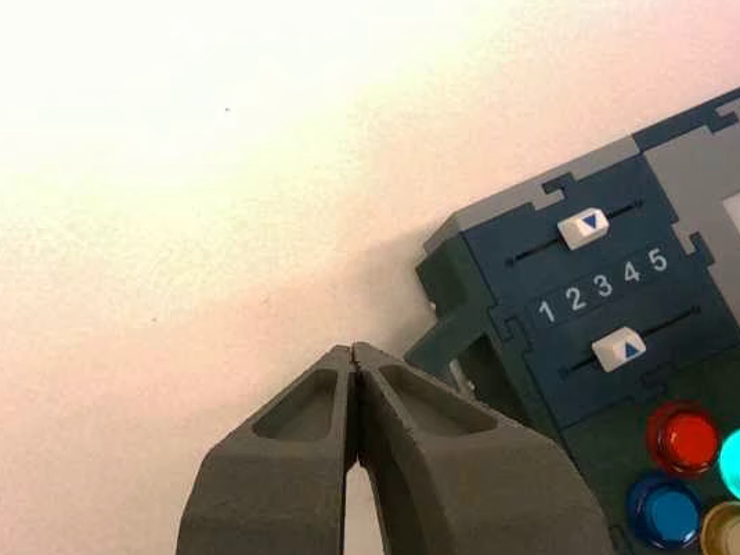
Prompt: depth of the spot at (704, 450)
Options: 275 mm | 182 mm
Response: 275 mm

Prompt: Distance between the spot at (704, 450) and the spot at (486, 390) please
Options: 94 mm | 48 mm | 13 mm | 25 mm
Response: 94 mm

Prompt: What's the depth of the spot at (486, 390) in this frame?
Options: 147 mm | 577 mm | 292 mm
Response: 292 mm

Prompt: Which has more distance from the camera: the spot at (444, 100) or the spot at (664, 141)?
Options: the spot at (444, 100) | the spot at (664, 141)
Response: the spot at (444, 100)

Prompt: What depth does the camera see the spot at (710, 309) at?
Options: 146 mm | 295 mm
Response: 295 mm

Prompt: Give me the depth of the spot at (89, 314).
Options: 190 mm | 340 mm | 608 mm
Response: 340 mm

